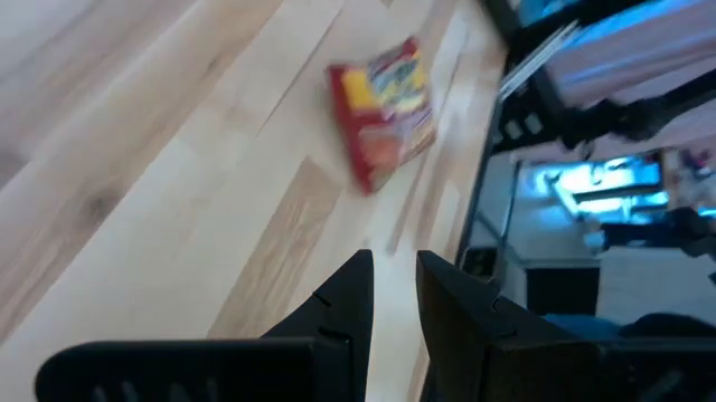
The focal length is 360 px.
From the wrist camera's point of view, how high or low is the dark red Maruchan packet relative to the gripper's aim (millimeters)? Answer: Jog 44 mm up.
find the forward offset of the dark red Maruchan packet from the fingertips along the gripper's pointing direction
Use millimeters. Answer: About 239 mm.
